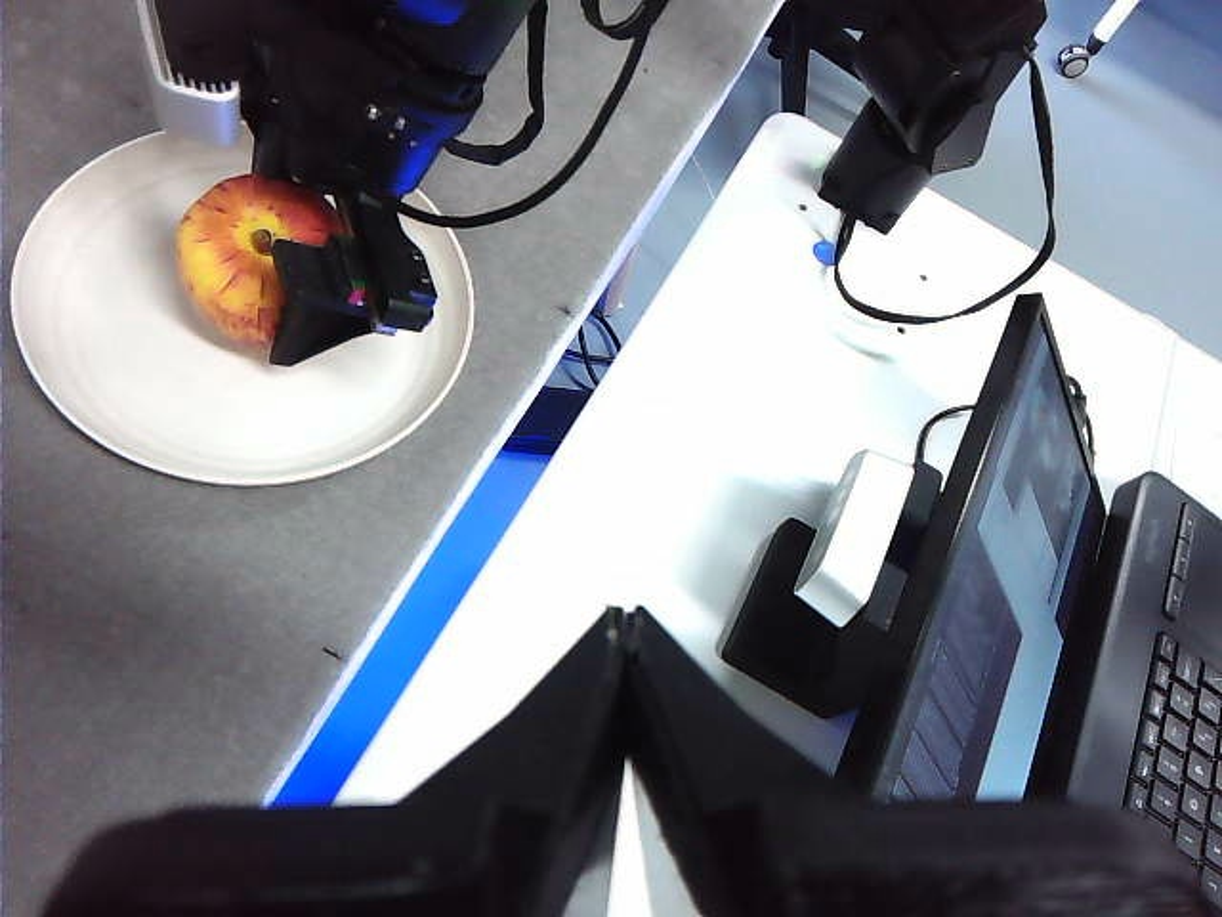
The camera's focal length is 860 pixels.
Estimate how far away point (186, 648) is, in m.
0.358
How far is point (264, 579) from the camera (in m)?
0.378
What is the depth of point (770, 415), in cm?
48.8
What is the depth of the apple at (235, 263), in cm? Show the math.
Real size ≈ 6.9 cm
Edge pixels: (204, 316), (285, 183)
Apparent size = √((285 - 204)² + (316 - 183)²) = 156 px
Distance from the camera = focal length × real size / apparent size = 860 × 6.9 / 156 = 38.0 cm
